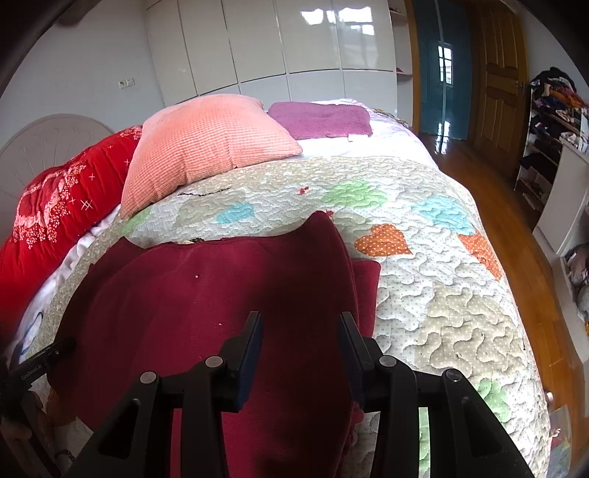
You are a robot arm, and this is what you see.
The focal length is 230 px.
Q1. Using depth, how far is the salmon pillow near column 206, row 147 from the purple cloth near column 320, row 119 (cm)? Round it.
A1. About 36 centimeters.

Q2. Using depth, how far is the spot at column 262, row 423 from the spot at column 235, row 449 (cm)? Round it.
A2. About 3 centimeters.

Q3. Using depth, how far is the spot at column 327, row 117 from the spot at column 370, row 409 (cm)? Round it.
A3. About 72 centimeters.

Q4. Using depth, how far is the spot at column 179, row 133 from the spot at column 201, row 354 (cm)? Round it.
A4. About 42 centimeters.

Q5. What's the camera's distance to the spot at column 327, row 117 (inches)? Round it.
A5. About 23 inches.

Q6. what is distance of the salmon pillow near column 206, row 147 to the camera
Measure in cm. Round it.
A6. About 38 centimeters.

